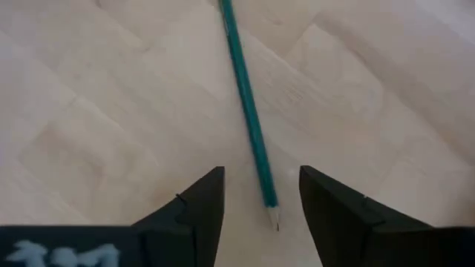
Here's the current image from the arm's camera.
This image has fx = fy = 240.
* **gripper tip distance to the dark green pencil at pixel x=249, y=111:** 4.4 cm
